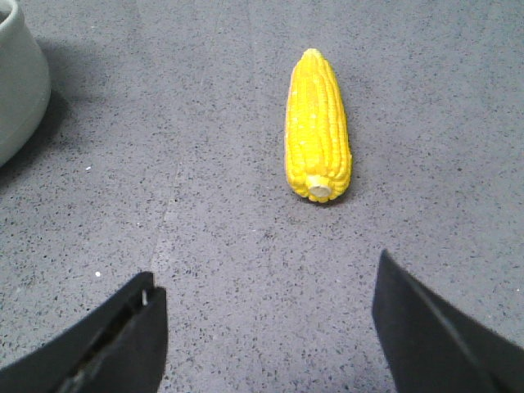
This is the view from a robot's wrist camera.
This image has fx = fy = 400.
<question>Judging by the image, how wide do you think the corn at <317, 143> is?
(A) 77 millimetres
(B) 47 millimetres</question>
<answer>B</answer>
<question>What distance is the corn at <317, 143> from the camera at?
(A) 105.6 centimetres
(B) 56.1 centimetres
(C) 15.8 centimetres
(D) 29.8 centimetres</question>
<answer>D</answer>
